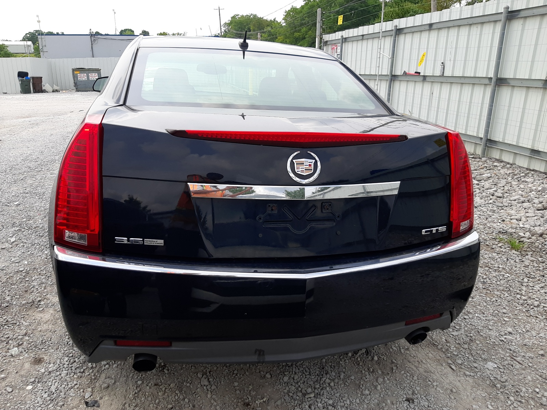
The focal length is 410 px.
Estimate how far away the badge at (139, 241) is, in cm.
133.5
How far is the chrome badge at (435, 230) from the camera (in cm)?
158.7
